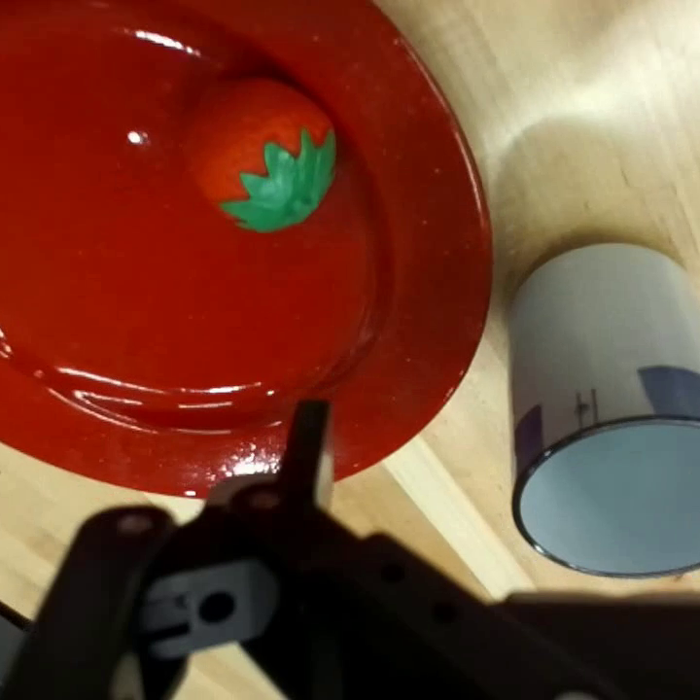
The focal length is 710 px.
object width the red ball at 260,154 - 44 millimetres.
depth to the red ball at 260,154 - 204 millimetres.
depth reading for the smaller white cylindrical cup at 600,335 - 210 millimetres.
